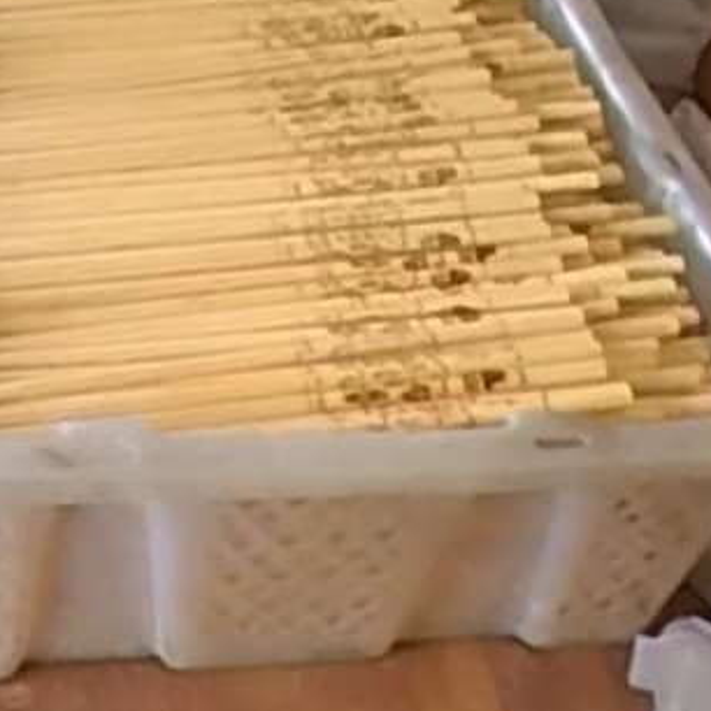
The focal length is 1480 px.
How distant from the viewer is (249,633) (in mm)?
548

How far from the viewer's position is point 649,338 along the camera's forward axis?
0.523m

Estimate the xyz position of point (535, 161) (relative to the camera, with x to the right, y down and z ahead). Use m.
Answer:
(0.069, -0.075, 0.571)

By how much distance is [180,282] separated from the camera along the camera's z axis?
0.520 meters

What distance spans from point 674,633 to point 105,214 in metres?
0.254

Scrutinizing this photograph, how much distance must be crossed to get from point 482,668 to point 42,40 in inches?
12.56

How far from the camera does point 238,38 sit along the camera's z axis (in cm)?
63.8

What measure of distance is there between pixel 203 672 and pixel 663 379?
202 mm

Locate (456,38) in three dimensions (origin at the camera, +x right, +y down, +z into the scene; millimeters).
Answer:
(44, -139, 645)

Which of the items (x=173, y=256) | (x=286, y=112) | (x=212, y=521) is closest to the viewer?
(x=212, y=521)

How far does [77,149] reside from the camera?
562 mm

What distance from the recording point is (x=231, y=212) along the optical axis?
1.776 feet

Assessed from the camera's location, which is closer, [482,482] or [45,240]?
[482,482]

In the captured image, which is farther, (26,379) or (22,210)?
(22,210)

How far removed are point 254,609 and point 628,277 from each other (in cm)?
18.0

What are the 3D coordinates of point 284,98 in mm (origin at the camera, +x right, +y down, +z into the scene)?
(-29, -105, 599)

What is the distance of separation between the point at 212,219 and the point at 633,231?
15.7 centimetres

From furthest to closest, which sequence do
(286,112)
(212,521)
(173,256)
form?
(286,112) > (173,256) > (212,521)

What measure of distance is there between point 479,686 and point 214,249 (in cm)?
19.6

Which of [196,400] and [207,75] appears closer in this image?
[196,400]

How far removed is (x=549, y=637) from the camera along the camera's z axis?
1.922 feet

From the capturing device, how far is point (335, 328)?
1.662ft

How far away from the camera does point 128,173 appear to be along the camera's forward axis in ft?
1.811
